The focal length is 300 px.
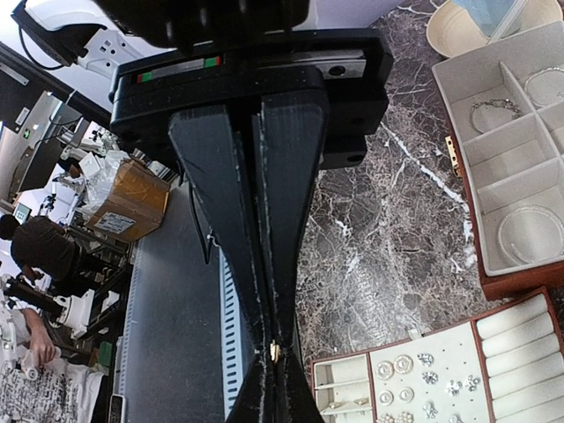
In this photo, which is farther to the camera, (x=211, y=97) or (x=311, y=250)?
(x=311, y=250)

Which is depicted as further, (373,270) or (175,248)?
(175,248)

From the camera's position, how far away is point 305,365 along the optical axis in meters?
0.285

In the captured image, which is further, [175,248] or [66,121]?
[66,121]

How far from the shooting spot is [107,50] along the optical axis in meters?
0.315

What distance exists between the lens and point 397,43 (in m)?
0.413

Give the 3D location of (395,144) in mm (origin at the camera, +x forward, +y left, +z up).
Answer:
(335, -145, 80)

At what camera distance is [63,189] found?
3.025 meters

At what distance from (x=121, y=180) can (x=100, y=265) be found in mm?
2335

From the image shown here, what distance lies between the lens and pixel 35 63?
0.486m

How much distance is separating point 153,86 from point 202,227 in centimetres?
48.8

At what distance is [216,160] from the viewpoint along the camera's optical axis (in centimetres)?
8.2

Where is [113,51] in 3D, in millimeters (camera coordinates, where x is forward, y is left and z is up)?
(321, 211, 211)

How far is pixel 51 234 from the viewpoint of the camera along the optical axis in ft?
6.575

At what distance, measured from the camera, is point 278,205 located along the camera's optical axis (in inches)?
3.30

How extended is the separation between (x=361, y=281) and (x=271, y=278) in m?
0.226

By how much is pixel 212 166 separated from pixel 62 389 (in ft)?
3.259
